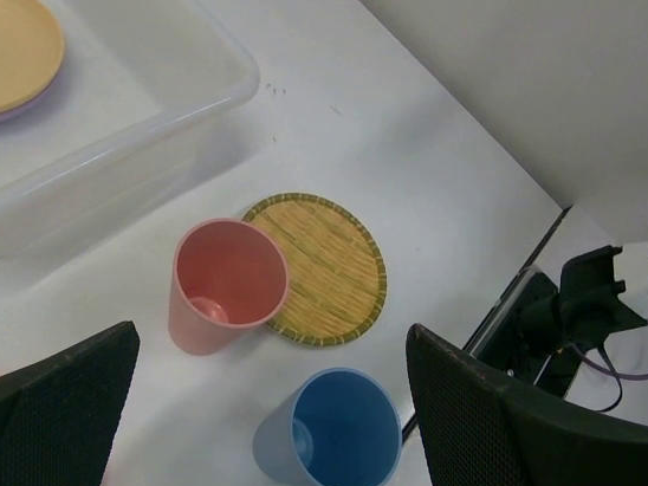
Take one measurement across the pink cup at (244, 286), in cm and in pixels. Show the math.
Real span ~ 8.5 cm
Edge pixels: (172, 286), (287, 286)
Span in the image = 287 - 172 = 115 px
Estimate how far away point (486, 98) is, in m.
0.746
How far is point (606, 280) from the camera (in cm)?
47.0
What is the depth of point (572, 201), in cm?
74.2
